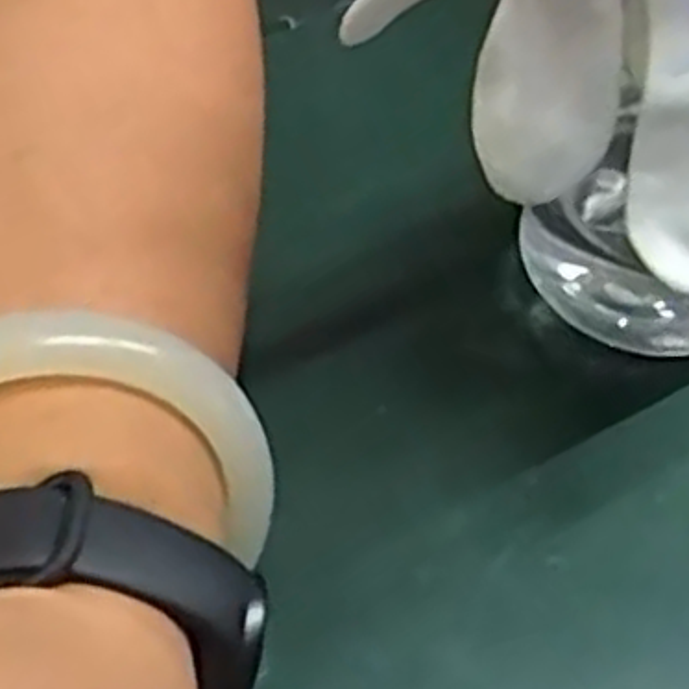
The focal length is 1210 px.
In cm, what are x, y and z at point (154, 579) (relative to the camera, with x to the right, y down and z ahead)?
(-2.8, 3.4, 18.2)

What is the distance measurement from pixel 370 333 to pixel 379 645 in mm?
88

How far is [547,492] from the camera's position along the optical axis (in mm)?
265

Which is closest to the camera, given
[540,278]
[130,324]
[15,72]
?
[130,324]

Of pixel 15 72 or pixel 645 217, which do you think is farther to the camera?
pixel 15 72

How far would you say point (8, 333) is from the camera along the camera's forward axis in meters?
0.202

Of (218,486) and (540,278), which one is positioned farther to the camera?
(540,278)

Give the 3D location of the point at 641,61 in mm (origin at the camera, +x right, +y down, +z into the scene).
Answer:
(51, -48, 199)

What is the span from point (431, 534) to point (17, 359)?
99 millimetres

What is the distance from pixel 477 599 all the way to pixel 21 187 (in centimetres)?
12.0

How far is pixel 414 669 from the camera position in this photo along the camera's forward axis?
0.240 metres

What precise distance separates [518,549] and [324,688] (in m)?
0.049

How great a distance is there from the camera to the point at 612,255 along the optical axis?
0.912 ft

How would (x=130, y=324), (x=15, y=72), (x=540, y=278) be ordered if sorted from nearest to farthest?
(x=130, y=324)
(x=15, y=72)
(x=540, y=278)

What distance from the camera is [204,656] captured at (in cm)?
18.3

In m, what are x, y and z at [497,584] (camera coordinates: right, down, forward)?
(0.031, 0.048, 0.251)

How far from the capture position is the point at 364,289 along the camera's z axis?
1.064ft

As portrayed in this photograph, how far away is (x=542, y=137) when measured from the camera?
217 millimetres

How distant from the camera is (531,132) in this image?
0.715 feet

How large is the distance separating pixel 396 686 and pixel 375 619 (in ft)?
0.045

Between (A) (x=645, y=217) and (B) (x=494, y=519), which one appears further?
(B) (x=494, y=519)

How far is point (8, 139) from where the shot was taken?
0.225 m

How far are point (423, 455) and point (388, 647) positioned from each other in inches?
1.79
